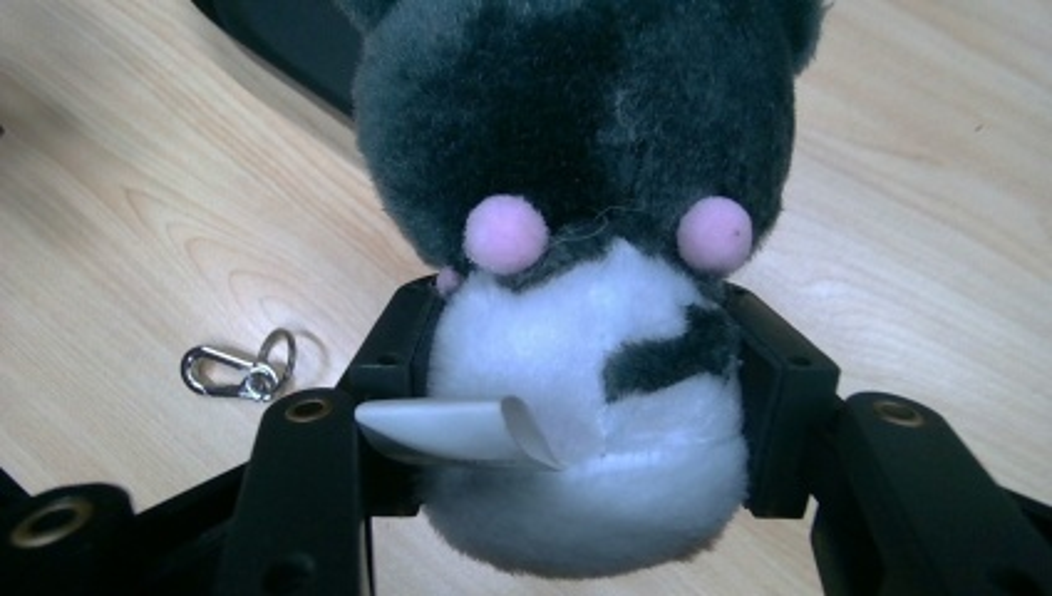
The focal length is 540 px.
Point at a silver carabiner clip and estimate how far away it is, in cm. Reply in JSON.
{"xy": [261, 383], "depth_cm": 24.5}
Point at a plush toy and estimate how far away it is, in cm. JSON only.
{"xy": [574, 122], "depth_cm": 6.4}
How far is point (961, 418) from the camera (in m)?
0.22
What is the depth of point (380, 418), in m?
0.07
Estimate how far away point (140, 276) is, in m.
0.26
